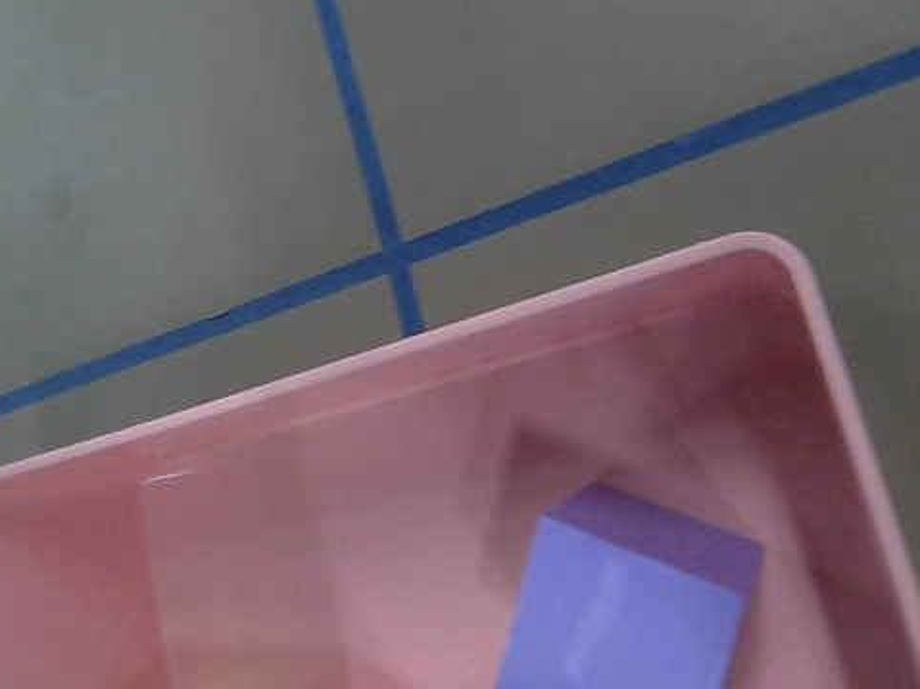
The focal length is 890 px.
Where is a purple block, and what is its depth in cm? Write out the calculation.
Position in the image: (625, 605)
Endpoints: (522, 579), (737, 637)
Apparent size = √((737 - 522)² + (637 - 579)²) = 223 px
Actual size ≈ 6.3 cm
Depth = focal length · actual size / apparent size = 890 · 6.3 / 223 = 25.1 cm
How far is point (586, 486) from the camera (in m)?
0.33
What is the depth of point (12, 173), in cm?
49.0
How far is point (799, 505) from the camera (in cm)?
29.9
